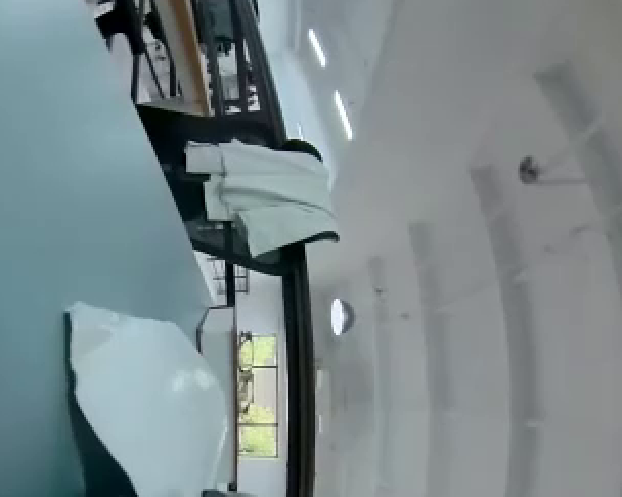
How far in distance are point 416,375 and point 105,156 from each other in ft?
17.93

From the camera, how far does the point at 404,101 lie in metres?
3.39

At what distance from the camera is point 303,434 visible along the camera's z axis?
0.79 meters

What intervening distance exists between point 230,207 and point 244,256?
5.19 inches

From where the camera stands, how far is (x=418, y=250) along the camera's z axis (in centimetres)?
529.5

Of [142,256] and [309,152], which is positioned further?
[309,152]

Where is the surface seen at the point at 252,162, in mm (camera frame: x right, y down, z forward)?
(-149, -242, 890)

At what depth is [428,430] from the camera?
4369mm

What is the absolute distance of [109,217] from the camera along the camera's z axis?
14.3cm

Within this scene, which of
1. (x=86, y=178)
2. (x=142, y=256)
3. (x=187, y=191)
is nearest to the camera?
(x=86, y=178)

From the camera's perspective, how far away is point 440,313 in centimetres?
470.6

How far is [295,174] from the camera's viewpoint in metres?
0.95

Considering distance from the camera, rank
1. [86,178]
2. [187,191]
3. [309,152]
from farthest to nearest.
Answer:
[309,152] → [187,191] → [86,178]

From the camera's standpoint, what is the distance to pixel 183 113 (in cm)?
89.3

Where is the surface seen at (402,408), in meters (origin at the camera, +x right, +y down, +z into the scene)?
(1.701, 2.525, 5.045)

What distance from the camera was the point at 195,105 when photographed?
98.1 cm

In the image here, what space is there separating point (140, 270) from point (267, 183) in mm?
713

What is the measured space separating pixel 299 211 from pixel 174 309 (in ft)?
2.14

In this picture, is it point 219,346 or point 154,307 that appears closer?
point 154,307

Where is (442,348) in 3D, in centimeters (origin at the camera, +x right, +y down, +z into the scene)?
(196.3, 130.6, 454.4)

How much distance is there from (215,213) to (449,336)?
448.5 cm

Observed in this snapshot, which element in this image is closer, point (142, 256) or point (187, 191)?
point (142, 256)

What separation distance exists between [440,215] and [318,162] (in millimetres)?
4296
